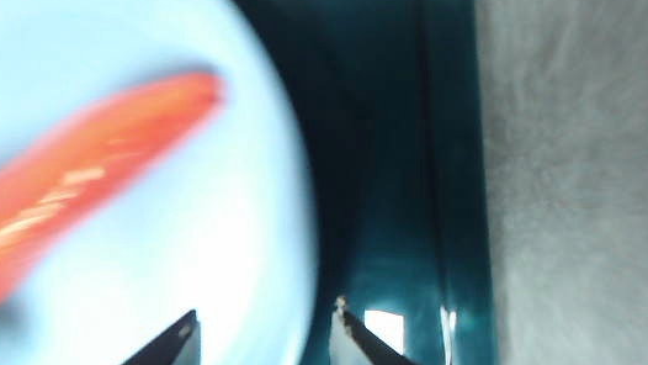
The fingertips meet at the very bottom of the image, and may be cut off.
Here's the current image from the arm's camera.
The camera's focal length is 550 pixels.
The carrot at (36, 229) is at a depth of 18.3 cm.
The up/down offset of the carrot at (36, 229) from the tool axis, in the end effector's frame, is 0.2 cm up.
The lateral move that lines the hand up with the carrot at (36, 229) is 7.7 cm left.
